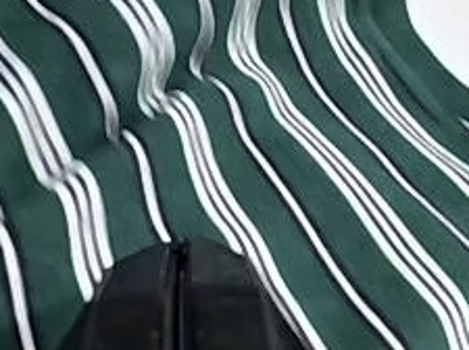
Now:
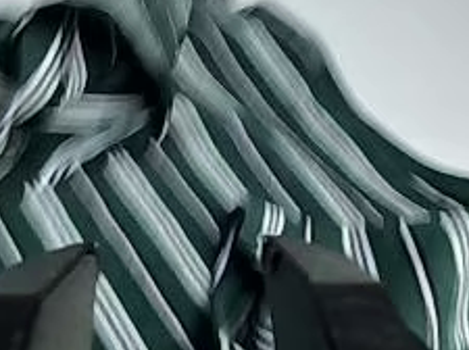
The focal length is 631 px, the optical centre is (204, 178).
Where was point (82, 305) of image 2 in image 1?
on the gripper
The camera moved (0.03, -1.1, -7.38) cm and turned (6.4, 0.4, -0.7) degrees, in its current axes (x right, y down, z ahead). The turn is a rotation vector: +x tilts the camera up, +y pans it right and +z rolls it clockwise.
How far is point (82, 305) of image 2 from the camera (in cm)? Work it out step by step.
Match in image 1: it moves with the camera, so can't triangulate
Depth by eye ≈ 8.7 cm
